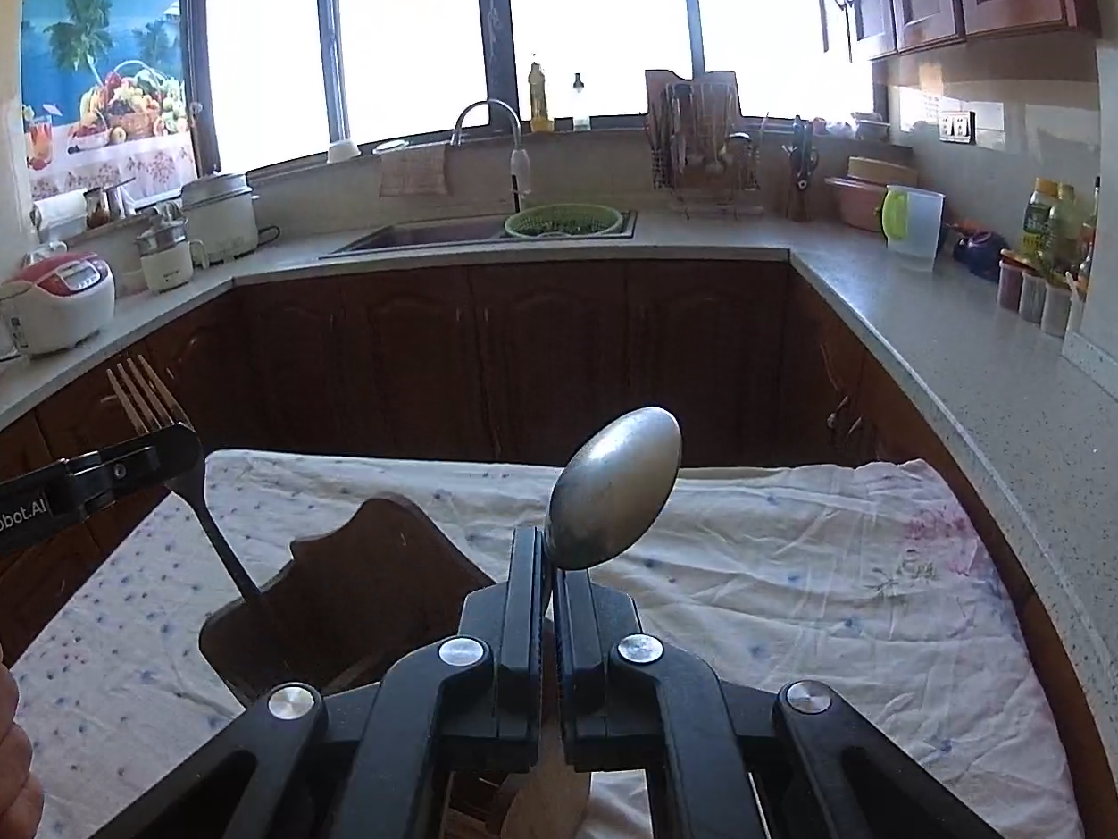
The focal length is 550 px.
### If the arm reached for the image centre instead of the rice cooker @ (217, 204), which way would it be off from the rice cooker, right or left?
Right

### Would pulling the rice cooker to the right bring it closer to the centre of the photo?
Yes

